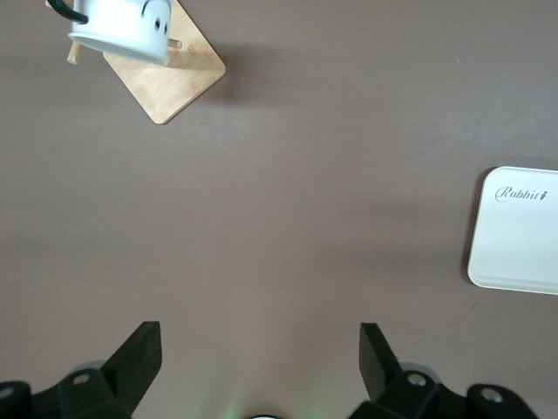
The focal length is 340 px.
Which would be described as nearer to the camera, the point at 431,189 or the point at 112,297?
the point at 431,189

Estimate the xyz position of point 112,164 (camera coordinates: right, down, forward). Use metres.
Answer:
(-0.316, -0.090, 0.626)

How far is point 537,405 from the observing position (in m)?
0.655

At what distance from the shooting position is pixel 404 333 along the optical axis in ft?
2.122

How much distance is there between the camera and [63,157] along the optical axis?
62.9 centimetres

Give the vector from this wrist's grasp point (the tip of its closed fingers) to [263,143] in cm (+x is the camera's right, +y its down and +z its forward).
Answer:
(-2.2, -18.6, 44.0)

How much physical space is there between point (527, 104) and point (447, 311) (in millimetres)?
390

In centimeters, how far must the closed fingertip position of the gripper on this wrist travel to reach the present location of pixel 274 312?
50.8

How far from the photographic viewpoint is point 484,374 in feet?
2.136

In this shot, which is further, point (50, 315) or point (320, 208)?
point (50, 315)

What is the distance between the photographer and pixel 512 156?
1.915ft

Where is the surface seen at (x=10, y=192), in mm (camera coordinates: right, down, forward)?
(-524, -40, 645)

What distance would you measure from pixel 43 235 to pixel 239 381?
1.588ft

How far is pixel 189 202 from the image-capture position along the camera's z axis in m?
0.629

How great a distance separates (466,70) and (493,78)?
4.7 cm

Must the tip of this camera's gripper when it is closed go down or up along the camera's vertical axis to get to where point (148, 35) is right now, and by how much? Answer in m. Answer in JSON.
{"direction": "up", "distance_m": 0.233}

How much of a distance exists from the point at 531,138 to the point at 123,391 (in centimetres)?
69.6

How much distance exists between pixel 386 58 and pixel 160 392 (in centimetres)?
77.7

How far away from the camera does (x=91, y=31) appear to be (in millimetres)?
304

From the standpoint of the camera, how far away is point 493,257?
0.609m

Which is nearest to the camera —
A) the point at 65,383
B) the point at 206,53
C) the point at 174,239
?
the point at 65,383

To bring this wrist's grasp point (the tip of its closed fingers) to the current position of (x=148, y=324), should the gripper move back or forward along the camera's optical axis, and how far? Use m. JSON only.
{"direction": "back", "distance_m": 0.021}

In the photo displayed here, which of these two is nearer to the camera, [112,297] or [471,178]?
[471,178]

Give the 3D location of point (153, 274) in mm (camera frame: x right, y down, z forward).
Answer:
(-251, 119, 656)

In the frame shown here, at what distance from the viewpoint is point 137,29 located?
0.314 meters

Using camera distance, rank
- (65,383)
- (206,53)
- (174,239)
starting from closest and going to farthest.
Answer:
(65,383) → (206,53) → (174,239)

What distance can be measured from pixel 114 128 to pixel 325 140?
0.385m
